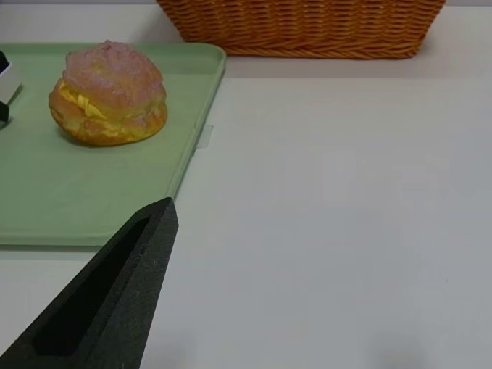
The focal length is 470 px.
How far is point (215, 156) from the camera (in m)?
0.330
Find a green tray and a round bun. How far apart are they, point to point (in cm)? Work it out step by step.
Green tray: pixel (30, 188), depth ≈ 30.1 cm
Round bun: pixel (108, 107), depth ≈ 31.6 cm
Gap across the image ≈ 7.1 cm
Depth gap = 31.6 - 30.1 = 1.5 cm
Total distance = √(gap across the image² + depth gap²) = √(7.1² + 1.5²) = 7.3 cm
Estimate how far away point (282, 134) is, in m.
0.352
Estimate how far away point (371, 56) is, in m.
0.450
